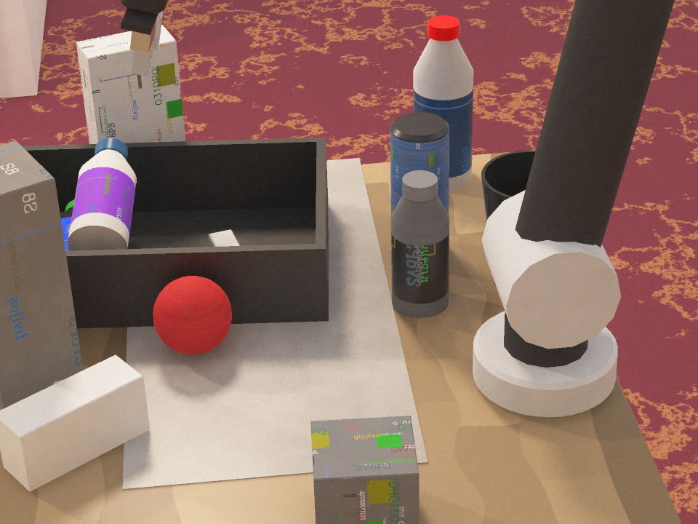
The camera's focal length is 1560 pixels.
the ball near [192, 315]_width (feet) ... 0.2
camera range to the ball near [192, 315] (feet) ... 4.2
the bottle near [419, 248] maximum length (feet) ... 0.4
